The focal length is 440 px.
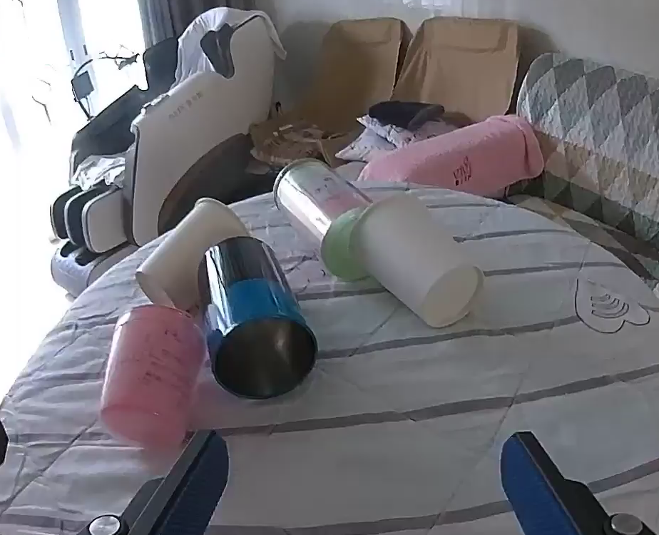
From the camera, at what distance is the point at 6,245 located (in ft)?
6.514

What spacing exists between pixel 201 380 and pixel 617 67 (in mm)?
1434

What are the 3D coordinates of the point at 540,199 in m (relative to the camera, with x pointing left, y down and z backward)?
(-0.630, -0.221, -1.215)

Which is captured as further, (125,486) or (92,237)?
(92,237)

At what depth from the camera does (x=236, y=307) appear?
0.253 metres

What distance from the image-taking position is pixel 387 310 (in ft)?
1.054

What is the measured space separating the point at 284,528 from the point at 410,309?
0.182m

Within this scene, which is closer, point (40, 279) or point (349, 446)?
point (349, 446)

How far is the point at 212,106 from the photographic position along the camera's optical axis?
68.03 inches

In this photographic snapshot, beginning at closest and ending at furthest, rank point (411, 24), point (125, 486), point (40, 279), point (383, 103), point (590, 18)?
point (125, 486)
point (590, 18)
point (383, 103)
point (411, 24)
point (40, 279)

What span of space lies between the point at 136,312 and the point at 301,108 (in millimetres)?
2027

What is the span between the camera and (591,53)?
1113 mm

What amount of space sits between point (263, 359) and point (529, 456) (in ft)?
0.621

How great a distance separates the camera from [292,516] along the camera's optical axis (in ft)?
0.636

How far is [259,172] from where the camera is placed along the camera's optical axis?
207.3cm

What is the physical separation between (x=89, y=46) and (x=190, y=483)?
281.4 cm

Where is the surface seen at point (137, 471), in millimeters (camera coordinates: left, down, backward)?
(118, 117, -224)

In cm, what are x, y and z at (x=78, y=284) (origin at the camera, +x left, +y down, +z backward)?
(105.6, 4.3, -163.0)

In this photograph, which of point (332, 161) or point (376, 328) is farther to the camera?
point (332, 161)

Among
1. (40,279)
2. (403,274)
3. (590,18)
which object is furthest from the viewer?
(40,279)

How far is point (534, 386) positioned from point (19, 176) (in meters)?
2.660

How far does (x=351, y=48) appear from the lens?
6.142 ft

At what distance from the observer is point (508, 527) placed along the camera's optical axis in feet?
0.558
